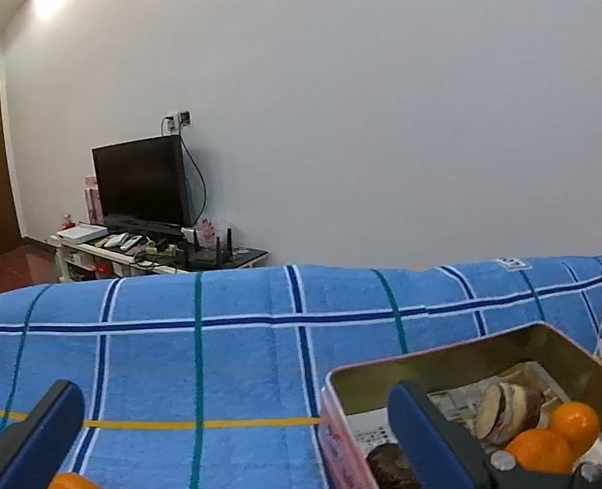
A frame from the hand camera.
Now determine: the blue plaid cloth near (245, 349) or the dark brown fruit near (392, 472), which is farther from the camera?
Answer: The blue plaid cloth
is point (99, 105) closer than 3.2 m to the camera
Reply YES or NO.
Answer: YES
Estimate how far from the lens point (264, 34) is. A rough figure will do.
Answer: 1.3 m
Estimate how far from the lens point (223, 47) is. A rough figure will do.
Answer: 1.4 m
